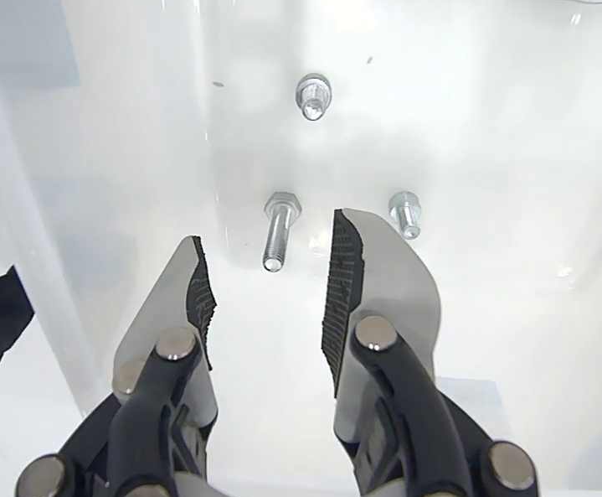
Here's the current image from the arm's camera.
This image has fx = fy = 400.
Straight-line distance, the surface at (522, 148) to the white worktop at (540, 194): 0.9 inches.
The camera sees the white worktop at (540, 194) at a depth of 6.2 inches.
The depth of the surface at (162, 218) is 7.0 inches.
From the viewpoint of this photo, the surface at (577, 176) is 6.0 inches away.
